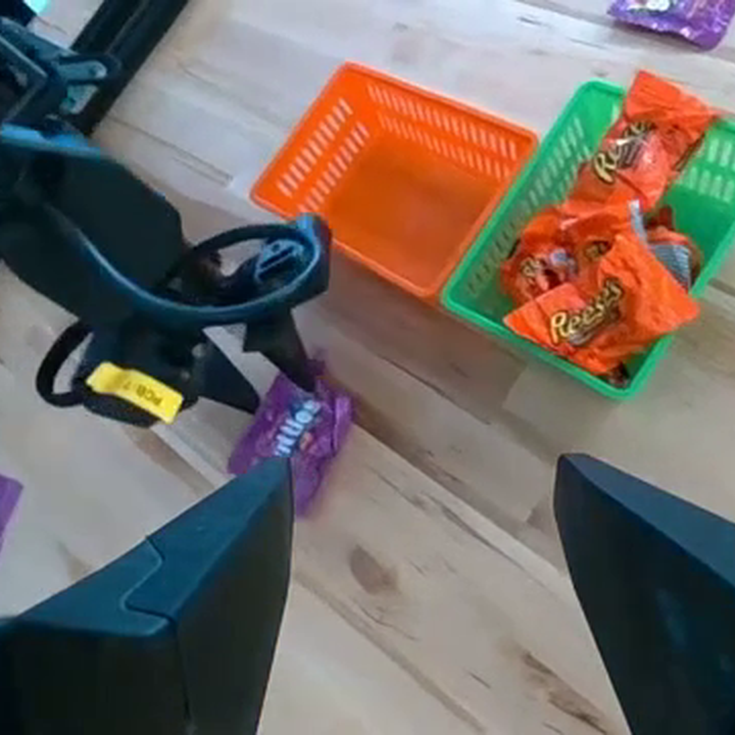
To point the jaws dead-on at the green bucket near (717, 192), how much should they move horizontally and vertically in the gripper's own frame? No need to be exact.
Answer:
Slide 18 cm to the right and 2 cm up.
Exercise: find the lateral displacement from the fingertips to the purple candy packet near (301, 427). No need to be exact.
Answer:
6 cm to the left to line up with the purple candy packet near (301, 427).
Estimate the distance from the fingertips to the orange bucket near (399, 162). No need to be exact.
Answer:
The orange bucket near (399, 162) is 39 cm away.
